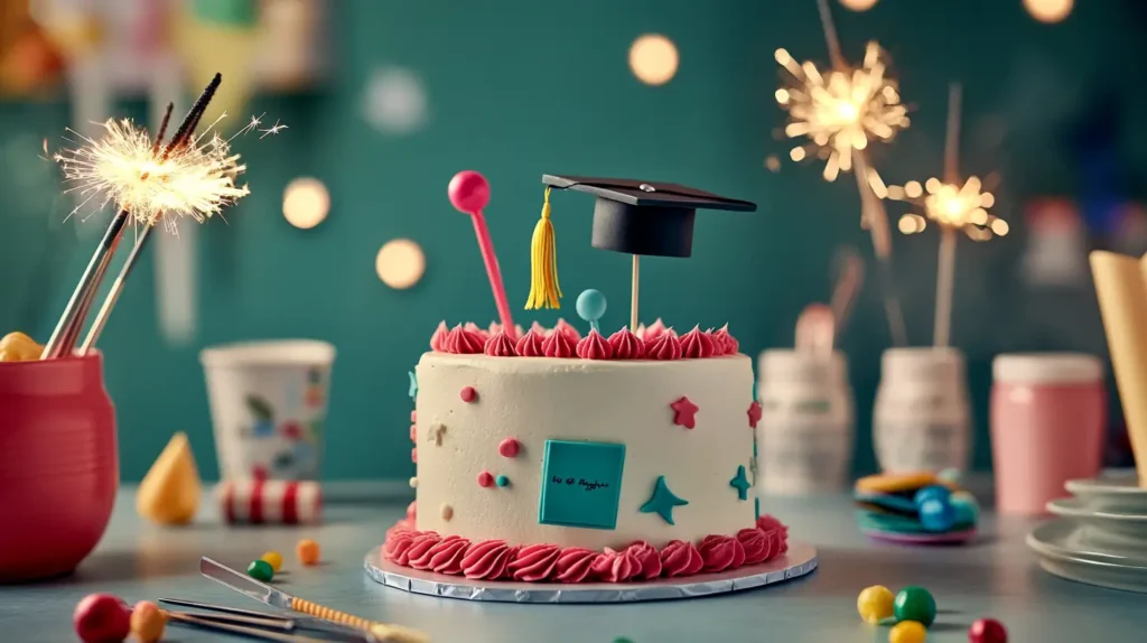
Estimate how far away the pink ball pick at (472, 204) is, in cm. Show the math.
Endpoints: (460, 171), (515, 335)
Real size: about 27.3 cm
Apparent size = sqrt((515 - 460)^2 + (335 - 171)^2) = 173 px
Focal length: about 1320 px
Distance = focal length * real size / apparent size = 1320 * 27.3 / 173 = 208.3 cm
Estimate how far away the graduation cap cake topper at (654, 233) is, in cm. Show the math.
Endpoints: (541, 212), (755, 211)
Real size: about 33.5 cm
Apparent size = sqrt((755 - 541)^2 + (212 - 211)^2) = 214 px
Distance = focal length * real size / apparent size = 1320 * 33.5 / 214 = 206.6 cm
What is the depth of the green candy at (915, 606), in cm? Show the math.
Endpoints: (893, 608), (937, 608)
Real size: about 5.6 cm
Apparent size = 937 - 893 = 44 px
Distance = focal length * real size / apparent size = 1320 * 5.6 / 44 = 168.0 cm
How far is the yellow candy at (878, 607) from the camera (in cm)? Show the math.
Endpoints: (875, 584), (875, 625)
Real size: about 5.3 cm
Apparent size = 625 - 584 = 41 px
Distance = focal length * real size / apparent size = 1320 * 5.3 / 41 = 170.6 cm
